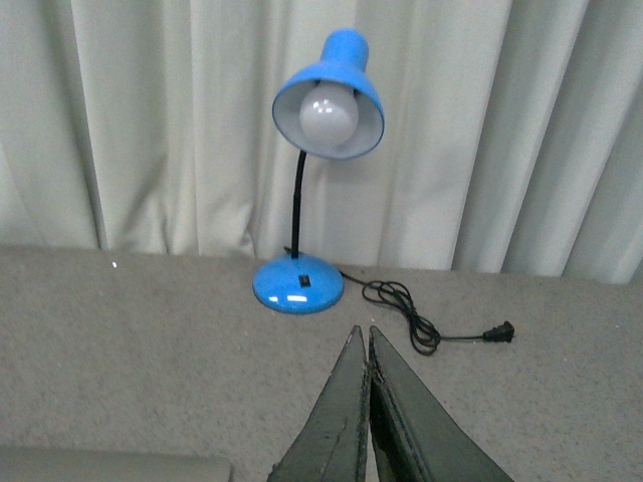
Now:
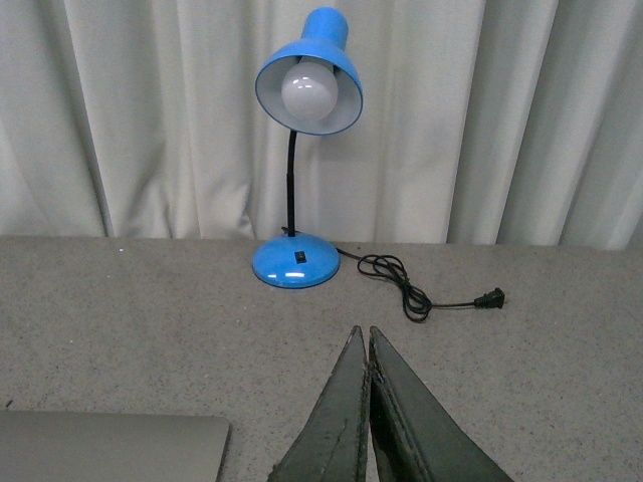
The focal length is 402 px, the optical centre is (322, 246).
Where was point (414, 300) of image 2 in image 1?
[422, 331]
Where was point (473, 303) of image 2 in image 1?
[482, 337]
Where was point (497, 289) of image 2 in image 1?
[507, 323]
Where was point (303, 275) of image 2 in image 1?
[306, 300]
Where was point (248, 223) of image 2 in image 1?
[249, 242]
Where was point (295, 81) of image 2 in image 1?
[315, 105]
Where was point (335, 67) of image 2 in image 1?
[355, 91]
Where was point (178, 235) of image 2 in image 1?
[175, 251]
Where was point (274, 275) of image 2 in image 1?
[276, 298]
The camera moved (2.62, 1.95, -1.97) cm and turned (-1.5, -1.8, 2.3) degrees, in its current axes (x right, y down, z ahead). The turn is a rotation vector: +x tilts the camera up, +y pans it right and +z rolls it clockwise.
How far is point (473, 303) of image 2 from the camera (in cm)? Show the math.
In image 1: (482, 337)
Lens distortion: small
Without the rotation = (482, 337) rotated by (1.5, 1.8, -2.3) degrees = (499, 320)
Parallax in x = 499 - 473 = 26 px
Pixels from centre = 499 - 322 = 177 px
Depth = (focal length * move right - pixels from centre * move ahead) / parallax = (402 * 2.62 - 177 * (-1.97)) / 26 = (1053.24 - (-348.69)) / 26 = 1401.93 / 26 = 53.9 cm
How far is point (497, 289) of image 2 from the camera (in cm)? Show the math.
In image 1: (507, 323)
Lens distortion: small
Without the rotation = (507, 323) rotated by (1.5, 1.8, -2.3) degrees = (524, 305)
Parallax in x = 524 - 497 = 27 px
Pixels from centre = 524 - 322 = 202 px
Depth = (focal length * move right - pixels from centre * move ahead) / parallax = (402 * 2.62 - 202 * (-1.97)) / 27 = (1053.24 - (-397.94)) / 27 = 1451.18 / 27 = 53.7 cm
